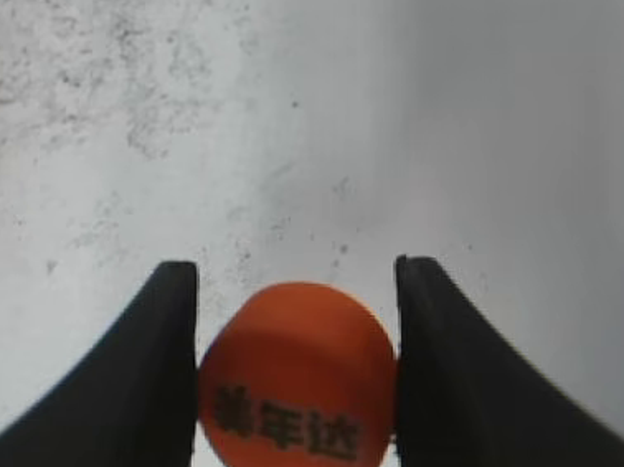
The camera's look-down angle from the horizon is 78°.
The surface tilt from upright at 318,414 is 79°.
